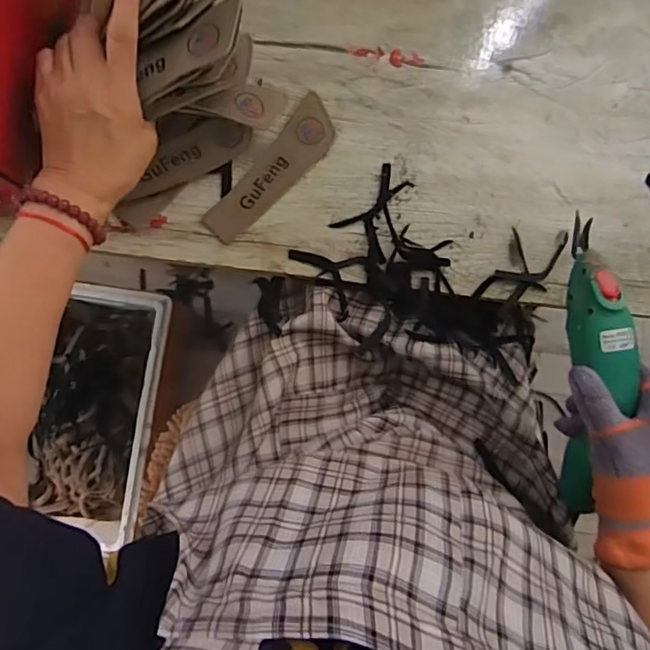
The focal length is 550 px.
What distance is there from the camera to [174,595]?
0.26 metres

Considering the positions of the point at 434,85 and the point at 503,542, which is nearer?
the point at 503,542

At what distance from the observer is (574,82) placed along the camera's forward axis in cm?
52.1

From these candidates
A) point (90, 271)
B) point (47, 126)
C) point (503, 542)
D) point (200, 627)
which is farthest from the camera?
point (90, 271)

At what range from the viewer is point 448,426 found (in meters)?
0.53

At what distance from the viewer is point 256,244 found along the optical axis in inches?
19.60

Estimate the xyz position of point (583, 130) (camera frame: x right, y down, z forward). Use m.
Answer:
(0.242, -0.182, 0.514)

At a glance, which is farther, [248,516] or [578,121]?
[578,121]

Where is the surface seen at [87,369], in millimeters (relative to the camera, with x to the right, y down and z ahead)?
(-377, 70, 871)

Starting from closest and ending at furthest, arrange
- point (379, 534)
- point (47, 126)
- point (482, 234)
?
point (379, 534), point (47, 126), point (482, 234)

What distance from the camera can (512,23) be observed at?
52.2 cm

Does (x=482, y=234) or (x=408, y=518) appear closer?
(x=408, y=518)

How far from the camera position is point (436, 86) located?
1.685 ft

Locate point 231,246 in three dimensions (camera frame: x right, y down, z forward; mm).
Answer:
(-85, -71, 496)

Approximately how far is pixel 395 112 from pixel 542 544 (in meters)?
0.38

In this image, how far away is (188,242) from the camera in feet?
1.63

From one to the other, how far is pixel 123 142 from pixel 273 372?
0.719ft

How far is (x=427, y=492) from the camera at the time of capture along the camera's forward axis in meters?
0.33

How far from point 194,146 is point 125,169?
82 millimetres

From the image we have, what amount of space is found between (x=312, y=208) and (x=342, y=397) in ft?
0.59

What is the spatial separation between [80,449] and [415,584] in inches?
28.73

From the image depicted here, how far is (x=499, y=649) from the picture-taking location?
0.27 metres

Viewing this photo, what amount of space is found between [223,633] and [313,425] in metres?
0.28
